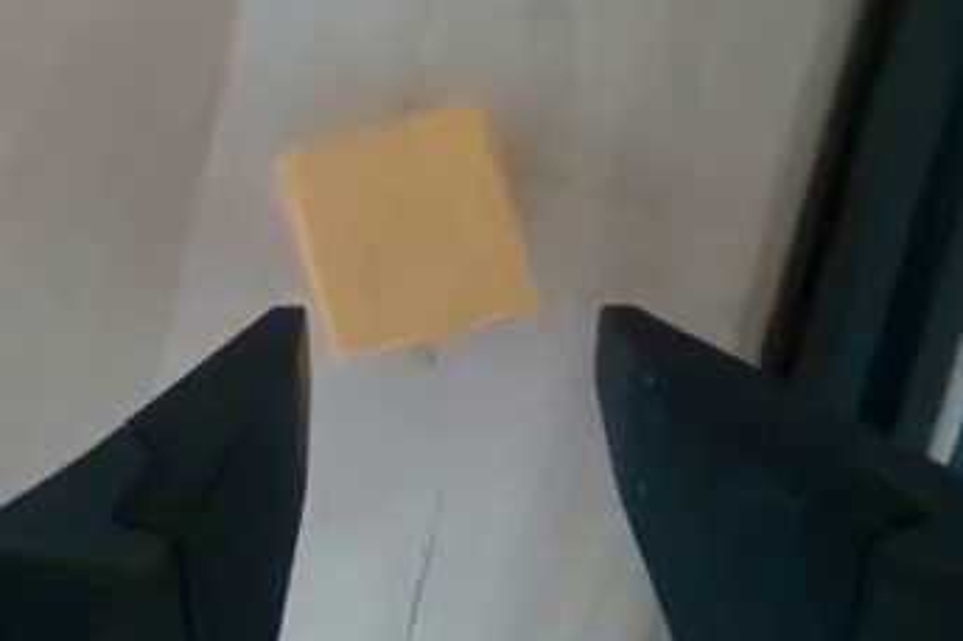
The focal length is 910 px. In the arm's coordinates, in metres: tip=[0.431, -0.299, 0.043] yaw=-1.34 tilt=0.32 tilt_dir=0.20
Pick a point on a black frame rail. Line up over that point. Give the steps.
Black frame rail: pixel (886, 127)
Where the gripper would land: (427, 338)
Gap right in the image ≈ 0.074 m
Gap up in the image ≈ 0.031 m
Image right, in the arm's axes = (cos(yaw), sin(yaw)) = (cos(-1.34), sin(-1.34)) = (0.229, -0.973)
Image up, in the arm's axes = (-sin(yaw), cos(yaw)) = (0.973, 0.229)
Move = gap right · image right + gap up · image up = 0.074 · (0.229, -0.973) + 0.031 · (0.973, 0.229) = (0.047, -0.065) m
Target = tip + move = (0.431, -0.299) + (0.047, -0.065) = (0.478, -0.364) m
Distance to move = √(0.047² + (-0.065)²) = 0.080 m
Lined up already (within 0.02 m)? 0.080 ≥ 0.02, so no
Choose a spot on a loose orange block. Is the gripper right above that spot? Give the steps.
Loose orange block: pixel (404, 230)
Where the gripper would land: (427, 338)
Gap right in the image ≈ -0.003 m
Gap up in the image ≈ 0.015 m
Image right, in the arm's axes = (cos(yaw), sin(yaw)) = (cos(-1.34), sin(-1.34)) = (0.229, -0.973)
Image up, in the arm's axes = (-sin(yaw), cos(yaw)) = (0.973, 0.229)
Move = gap right · image right + gap up · image up = -0.003 · (0.229, -0.973) + 0.015 · (0.973, 0.229) = (0.014, 0.006) m
Target = tip + move = (0.431, -0.299) + (0.014, 0.006) = (0.445, -0.293) m
Distance to move = √(0.014² + 0.006²) = 0.015 m
Lined up (within 0.02 m)? 0.015 < 0.02, so yes
